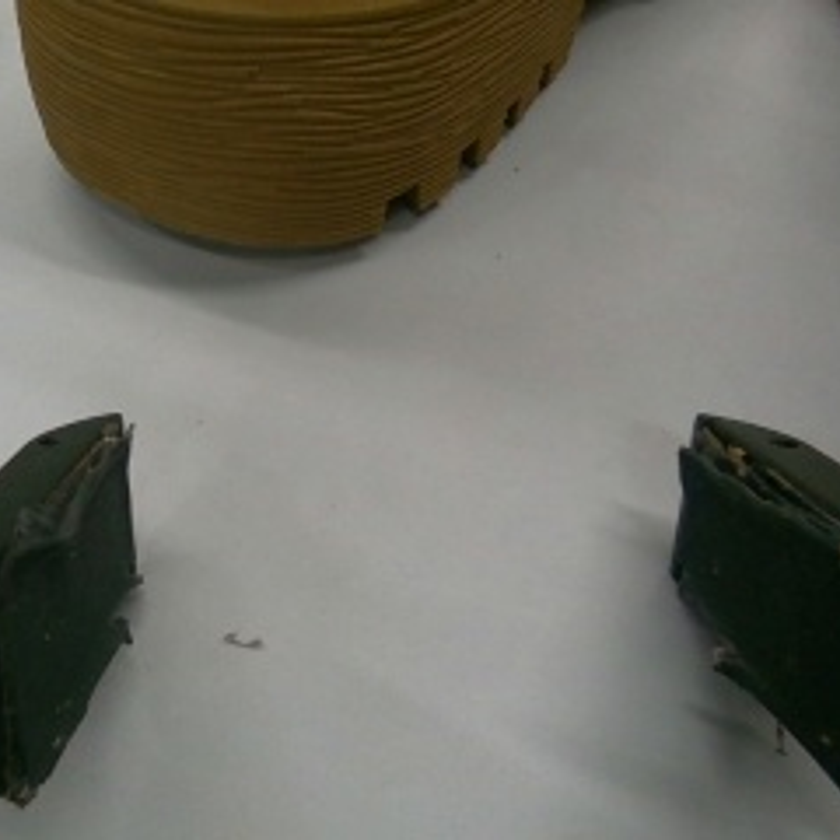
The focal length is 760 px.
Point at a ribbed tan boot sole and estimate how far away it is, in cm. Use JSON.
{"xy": [260, 117], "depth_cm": 11.5}
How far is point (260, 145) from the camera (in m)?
0.119
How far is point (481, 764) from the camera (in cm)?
9.2
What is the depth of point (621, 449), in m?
0.117
